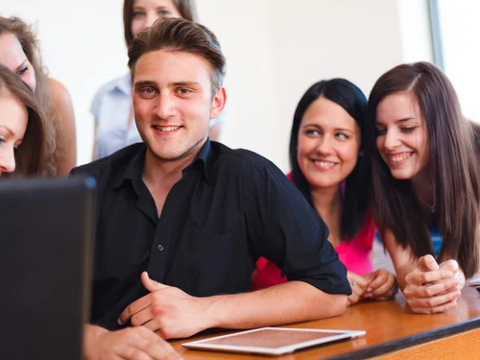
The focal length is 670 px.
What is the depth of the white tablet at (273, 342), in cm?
109.9
